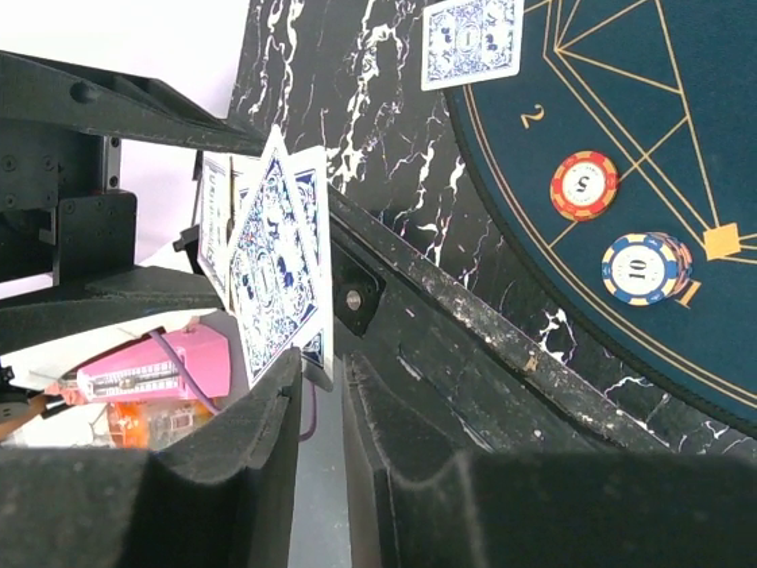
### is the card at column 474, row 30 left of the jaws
no

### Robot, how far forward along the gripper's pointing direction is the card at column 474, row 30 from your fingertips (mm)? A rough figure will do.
~314 mm

